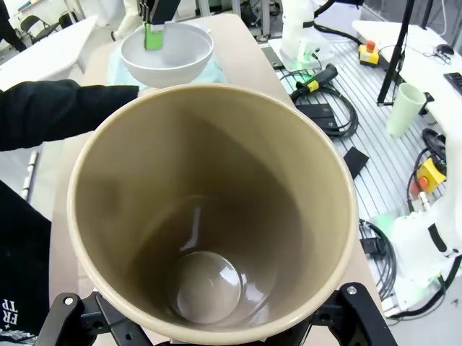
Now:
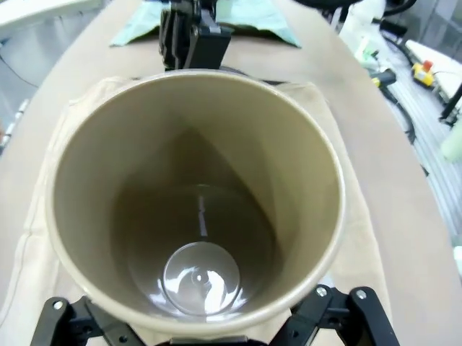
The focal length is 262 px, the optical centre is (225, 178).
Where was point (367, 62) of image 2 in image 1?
[309, 62]
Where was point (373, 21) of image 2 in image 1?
[304, 26]
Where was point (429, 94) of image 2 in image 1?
[377, 71]
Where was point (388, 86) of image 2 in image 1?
[332, 81]
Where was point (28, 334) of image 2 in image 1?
hidden
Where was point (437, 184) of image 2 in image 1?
[381, 164]
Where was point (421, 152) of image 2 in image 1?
[364, 137]
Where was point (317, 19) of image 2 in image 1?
[250, 46]
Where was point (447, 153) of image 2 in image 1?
[392, 130]
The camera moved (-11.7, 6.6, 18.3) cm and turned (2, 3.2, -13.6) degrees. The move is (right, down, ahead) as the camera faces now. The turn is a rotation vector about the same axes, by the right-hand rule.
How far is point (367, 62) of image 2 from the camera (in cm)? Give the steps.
In image 1: (309, 62)
Lens distortion: too large to triangulate
Depth ≈ 71.7 cm
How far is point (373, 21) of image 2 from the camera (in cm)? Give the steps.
In image 1: (304, 26)
Lens distortion: too large to triangulate
Depth ≈ 62.8 cm
